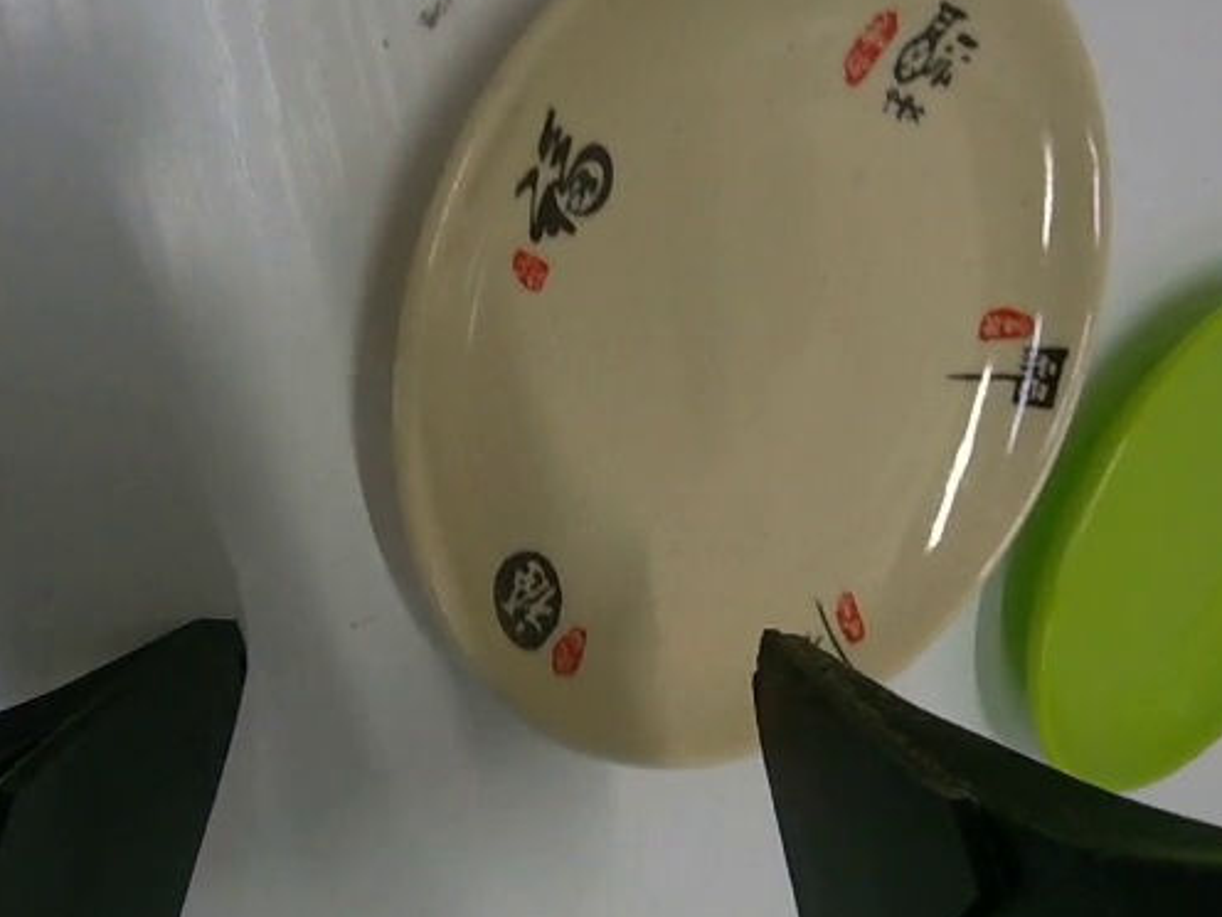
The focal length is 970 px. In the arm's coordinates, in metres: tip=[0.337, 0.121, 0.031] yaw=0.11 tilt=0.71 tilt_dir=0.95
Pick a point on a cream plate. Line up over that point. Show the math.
Cream plate: pixel (755, 292)
Spot straight below the gripper: (459, 623)
Gap right in the picture ≈ 0.064 m
Gap up in the picture ≈ 0.048 m
Picture right, in the arm's axes = (cos(yaw), sin(yaw)) = (cos(0.11), sin(0.11)) = (0.994, 0.110)
Picture up, in the arm's axes = (-sin(yaw), cos(yaw)) = (-0.110, 0.994)
Move = gap right × picture right + gap up × picture up = 0.064 × (0.994, 0.110) + 0.048 × (-0.110, 0.994) = (0.058, 0.055) m
Target = tip + move = (0.337, 0.121) + (0.058, 0.055) = (0.395, 0.176) m
Length of the move = √(0.058² + 0.055²) = 0.080 m
Lined up before moving (within 0.02 m)? 0.080 ≥ 0.02, so no
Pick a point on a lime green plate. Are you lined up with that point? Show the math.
Lime green plate: pixel (1176, 595)
Spot straight below the gripper: (459, 623)
Gap right in the picture ≈ 0.236 m
Gap up in the picture ≈ -0.049 m, after correcting for the viewing angle (in raw pixels, the point is above the landing spot)
Picture right, in the arm's axes = (cos(yaw), sin(yaw)) = (cos(0.11), sin(0.11)) = (0.994, 0.110)
Picture up, in the arm's axes = (-sin(yaw), cos(yaw)) = (-0.110, 0.994)
Move = gap right × picture right + gap up × picture up = 0.236 × (0.994, 0.110) + (-0.049) × (-0.110, 0.994) = (0.240, -0.023) m
Target = tip + move = (0.337, 0.121) + (0.240, -0.023) = (0.577, 0.098) m
Length of the move = √(0.240² + (-0.023)²) = 0.241 m
Lined up (within 0.02 m)? 0.241 ≥ 0.02, so no
